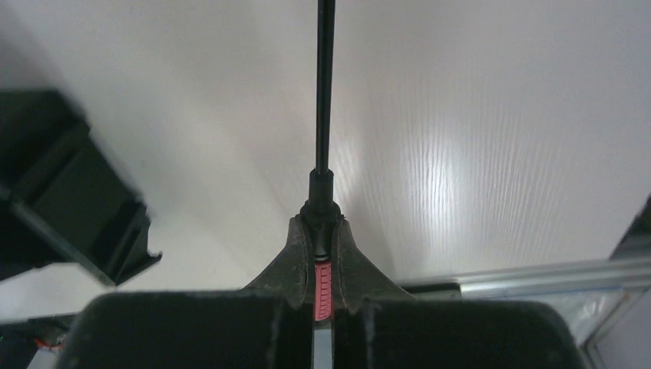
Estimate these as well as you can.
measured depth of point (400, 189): 11.4 inches.
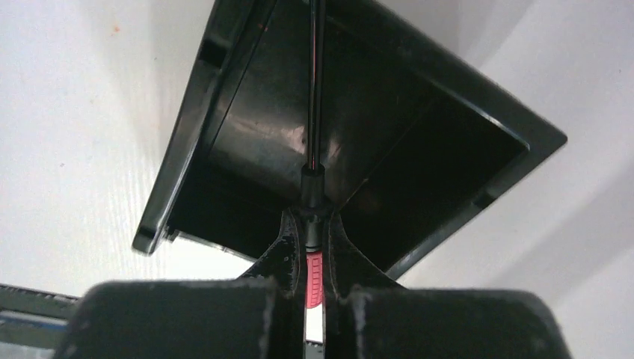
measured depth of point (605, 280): 11.4 inches.
